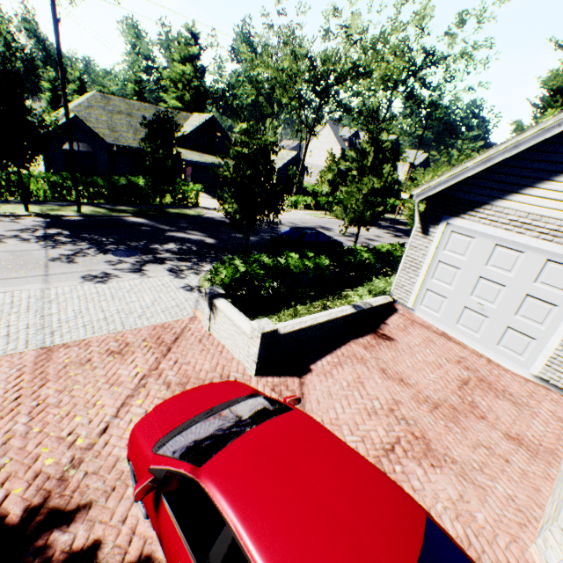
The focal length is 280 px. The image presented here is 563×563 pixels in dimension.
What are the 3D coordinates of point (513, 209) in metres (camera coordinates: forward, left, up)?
(6.76, -5.57, 1.72)

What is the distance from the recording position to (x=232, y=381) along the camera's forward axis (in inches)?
191

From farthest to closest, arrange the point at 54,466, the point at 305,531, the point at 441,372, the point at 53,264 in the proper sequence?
the point at 53,264, the point at 441,372, the point at 54,466, the point at 305,531

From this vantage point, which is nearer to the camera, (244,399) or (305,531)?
(305,531)

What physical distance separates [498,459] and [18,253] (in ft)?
52.4

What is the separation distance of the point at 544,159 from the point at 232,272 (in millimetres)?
8205

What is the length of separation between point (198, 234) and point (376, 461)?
1556cm

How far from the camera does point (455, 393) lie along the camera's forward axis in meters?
6.10

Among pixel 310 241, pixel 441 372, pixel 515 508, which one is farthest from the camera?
pixel 310 241

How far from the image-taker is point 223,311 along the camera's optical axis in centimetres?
744

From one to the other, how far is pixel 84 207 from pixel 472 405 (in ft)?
72.1

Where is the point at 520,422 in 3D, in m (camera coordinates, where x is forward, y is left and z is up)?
(5.48, -4.65, -2.75)

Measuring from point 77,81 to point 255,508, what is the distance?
78.1 meters

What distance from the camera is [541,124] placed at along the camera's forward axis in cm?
576

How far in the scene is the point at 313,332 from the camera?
7.27 m

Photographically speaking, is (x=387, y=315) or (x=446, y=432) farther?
(x=387, y=315)

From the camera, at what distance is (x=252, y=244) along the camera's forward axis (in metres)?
17.4

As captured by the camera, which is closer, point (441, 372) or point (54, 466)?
point (54, 466)

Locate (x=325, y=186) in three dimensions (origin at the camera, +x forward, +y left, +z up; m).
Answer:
(28.39, -4.48, 9.63)

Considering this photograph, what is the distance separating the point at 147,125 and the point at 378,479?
20.5 metres

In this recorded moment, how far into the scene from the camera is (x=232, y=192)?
1135 cm

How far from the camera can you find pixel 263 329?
19.8 ft

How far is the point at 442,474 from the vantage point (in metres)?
4.17
